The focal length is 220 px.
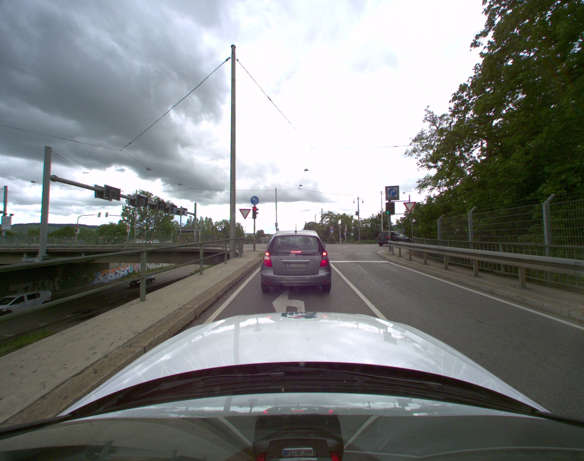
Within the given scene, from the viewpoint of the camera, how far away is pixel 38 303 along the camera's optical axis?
2362 centimetres

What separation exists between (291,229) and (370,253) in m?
10.8

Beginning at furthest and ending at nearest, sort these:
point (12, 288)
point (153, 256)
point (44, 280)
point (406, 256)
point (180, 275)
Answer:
point (180, 275) → point (44, 280) → point (12, 288) → point (153, 256) → point (406, 256)

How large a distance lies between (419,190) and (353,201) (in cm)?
1011

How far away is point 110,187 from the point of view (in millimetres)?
21900

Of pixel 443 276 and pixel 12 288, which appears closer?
pixel 443 276

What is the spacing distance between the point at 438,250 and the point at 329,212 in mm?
67802

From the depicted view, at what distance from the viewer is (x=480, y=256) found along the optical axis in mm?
6290

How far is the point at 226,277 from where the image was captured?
6.33 metres

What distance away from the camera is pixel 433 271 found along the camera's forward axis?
7.72 m

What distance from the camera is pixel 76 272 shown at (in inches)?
1322

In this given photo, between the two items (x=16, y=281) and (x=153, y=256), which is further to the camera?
(x=16, y=281)

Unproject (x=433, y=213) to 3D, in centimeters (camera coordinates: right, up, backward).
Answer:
(898, 99, -1428)

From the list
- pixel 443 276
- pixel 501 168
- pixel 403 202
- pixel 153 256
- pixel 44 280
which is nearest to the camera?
pixel 443 276

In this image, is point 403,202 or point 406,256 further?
point 403,202

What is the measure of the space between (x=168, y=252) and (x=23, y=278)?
82.7 feet

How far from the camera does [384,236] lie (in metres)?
23.6

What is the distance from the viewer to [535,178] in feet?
37.8

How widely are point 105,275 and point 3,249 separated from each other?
2508 cm

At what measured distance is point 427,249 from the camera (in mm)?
8886

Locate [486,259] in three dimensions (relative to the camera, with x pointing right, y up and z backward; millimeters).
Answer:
(5288, -842, -6072)

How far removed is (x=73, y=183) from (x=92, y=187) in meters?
1.76

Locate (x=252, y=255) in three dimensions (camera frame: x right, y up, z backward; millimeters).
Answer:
(-2526, -1482, -12527)
